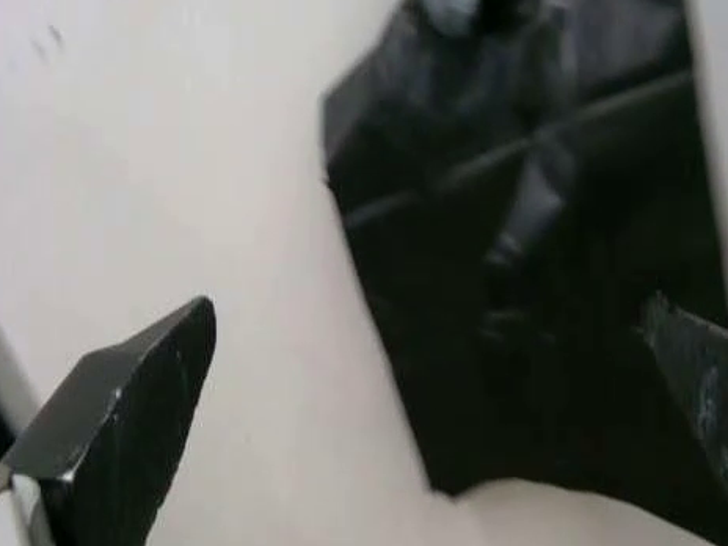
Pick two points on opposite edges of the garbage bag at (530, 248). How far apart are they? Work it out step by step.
Real span ≈ 27.7 cm
Edges: (358, 274), (713, 221)
Span in the image = sqrt((713 - 358)^2 + (274 - 221)^2) = 359 px
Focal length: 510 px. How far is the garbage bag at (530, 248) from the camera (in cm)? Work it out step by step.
Depth = focal length * real span / span in the image = 510 * 27.7 / 359 = 39.4 cm
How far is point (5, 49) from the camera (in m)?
0.57
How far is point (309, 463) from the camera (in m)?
0.64
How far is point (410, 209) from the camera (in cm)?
44.4
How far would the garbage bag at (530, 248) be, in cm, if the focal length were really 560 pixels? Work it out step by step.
Depth = focal length * real span / span in the image = 560 * 27.7 / 359 = 43.2 cm
